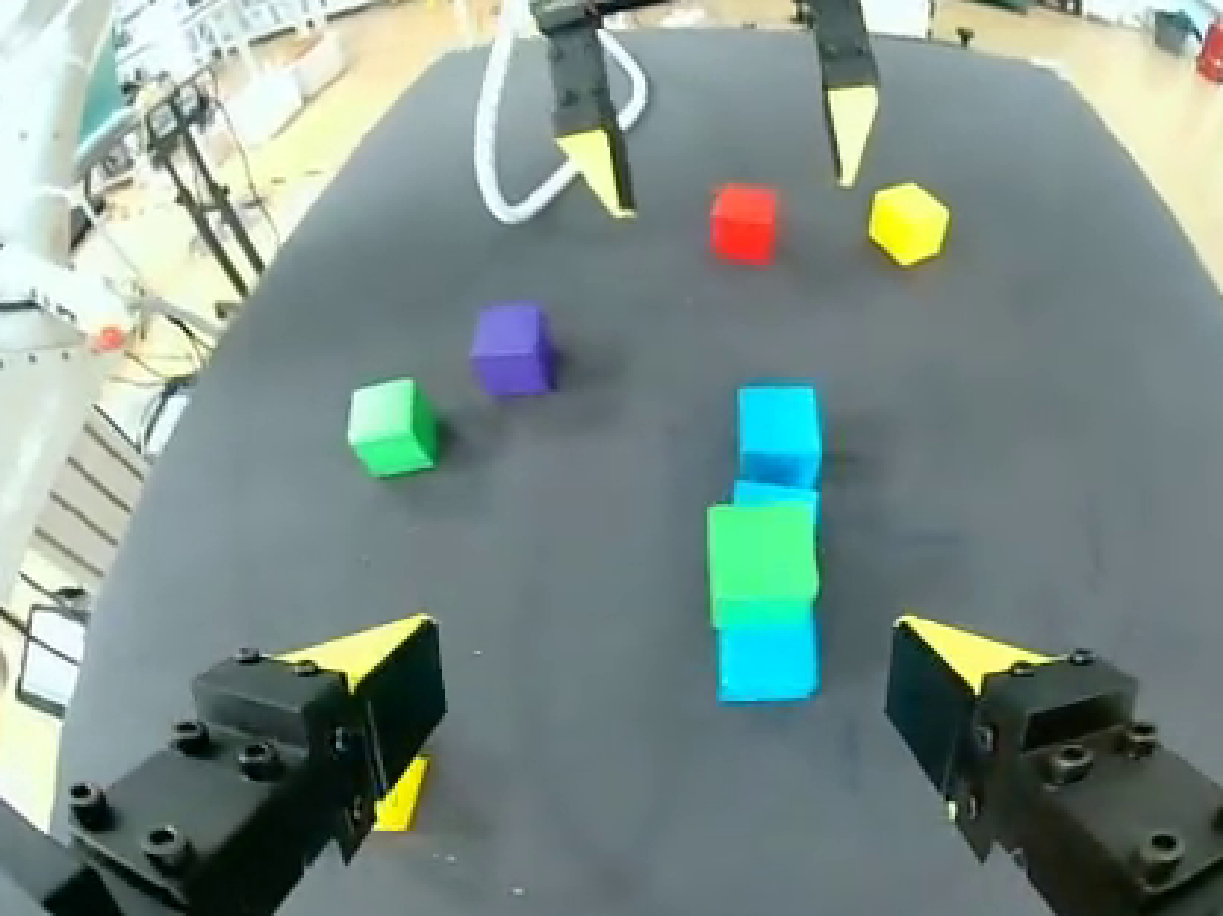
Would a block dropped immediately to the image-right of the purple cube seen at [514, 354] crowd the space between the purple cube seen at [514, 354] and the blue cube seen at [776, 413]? yes
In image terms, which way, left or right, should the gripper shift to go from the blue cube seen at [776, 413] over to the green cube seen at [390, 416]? left
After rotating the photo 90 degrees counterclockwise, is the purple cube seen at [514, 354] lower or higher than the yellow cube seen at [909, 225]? lower
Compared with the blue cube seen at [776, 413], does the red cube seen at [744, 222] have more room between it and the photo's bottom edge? yes
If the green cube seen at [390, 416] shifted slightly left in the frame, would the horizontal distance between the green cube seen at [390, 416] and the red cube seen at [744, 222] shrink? no
